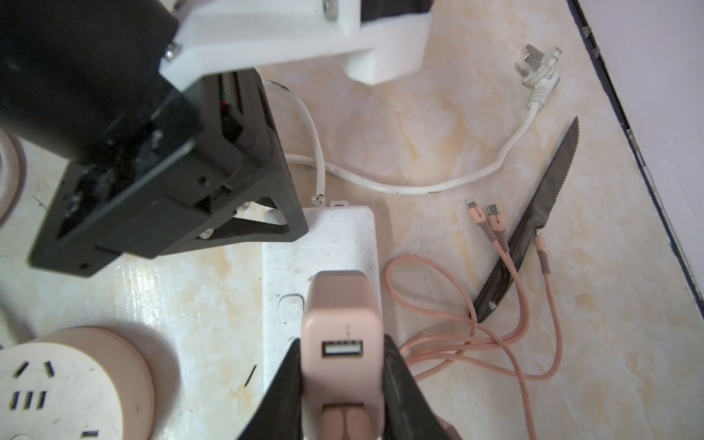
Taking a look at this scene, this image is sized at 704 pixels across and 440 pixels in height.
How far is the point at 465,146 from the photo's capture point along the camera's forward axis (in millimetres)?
229

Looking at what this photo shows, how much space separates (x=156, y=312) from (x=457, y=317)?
0.222 m

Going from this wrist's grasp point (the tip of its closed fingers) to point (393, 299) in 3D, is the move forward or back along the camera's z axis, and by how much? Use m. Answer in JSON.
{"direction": "forward", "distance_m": 0.096}

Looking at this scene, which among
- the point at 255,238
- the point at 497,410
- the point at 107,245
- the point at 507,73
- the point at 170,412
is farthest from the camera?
the point at 507,73

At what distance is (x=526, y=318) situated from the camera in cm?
19.8

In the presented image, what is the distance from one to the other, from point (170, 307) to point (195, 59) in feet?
0.556

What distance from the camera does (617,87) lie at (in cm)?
28.4

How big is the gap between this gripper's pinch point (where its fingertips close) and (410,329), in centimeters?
11.8

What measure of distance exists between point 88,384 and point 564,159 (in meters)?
0.394

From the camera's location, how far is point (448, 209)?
0.216 m

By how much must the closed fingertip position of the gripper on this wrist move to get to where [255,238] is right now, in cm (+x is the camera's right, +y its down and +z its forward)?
(-5.0, -3.7, 4.3)

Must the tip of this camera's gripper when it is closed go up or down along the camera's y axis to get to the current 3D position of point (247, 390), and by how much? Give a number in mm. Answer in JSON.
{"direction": "down", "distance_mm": 66}

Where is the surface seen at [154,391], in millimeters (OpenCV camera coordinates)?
(-126, 112, 165)

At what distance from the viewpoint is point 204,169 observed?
63 millimetres

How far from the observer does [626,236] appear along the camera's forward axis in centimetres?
23.6

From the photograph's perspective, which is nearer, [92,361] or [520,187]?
[92,361]

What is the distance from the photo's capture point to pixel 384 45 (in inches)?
3.40

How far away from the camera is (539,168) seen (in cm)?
23.6

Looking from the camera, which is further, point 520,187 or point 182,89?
point 520,187

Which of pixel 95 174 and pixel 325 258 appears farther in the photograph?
pixel 325 258

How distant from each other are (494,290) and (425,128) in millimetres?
143

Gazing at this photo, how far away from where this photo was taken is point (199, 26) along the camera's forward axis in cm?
7.0

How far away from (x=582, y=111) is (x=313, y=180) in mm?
287

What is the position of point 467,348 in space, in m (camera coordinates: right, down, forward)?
(0.094, 0.096, 0.186)

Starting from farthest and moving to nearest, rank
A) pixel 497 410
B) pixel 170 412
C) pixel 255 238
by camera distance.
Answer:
1. pixel 497 410
2. pixel 170 412
3. pixel 255 238

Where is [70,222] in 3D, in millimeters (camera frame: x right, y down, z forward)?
(-77, 3, 70)

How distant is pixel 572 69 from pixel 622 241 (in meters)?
0.172
